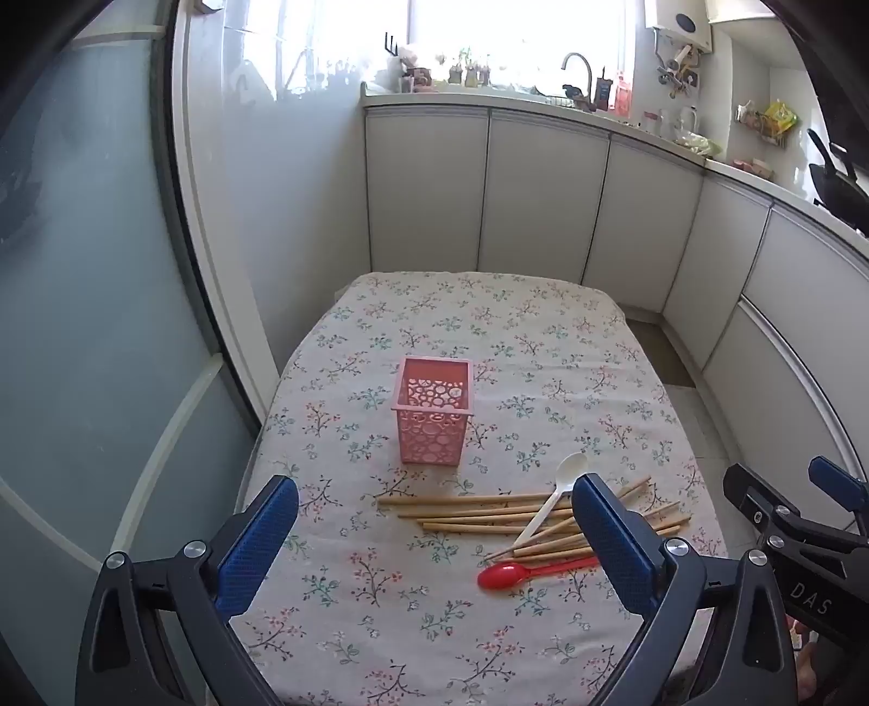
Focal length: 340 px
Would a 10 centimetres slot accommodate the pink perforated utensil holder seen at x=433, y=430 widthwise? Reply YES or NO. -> YES
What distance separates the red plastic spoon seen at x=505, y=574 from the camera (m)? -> The red plastic spoon seen at x=505, y=574 sits about 0.28 metres away.
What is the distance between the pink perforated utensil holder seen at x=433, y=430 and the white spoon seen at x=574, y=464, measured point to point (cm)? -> My estimate is 19 centimetres.
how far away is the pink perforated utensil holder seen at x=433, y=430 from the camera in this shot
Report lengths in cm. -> That's 34 centimetres.
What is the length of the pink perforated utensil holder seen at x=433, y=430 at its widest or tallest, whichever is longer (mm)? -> About 122 millimetres.
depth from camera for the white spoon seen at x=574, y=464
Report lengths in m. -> About 0.38 metres from the camera.
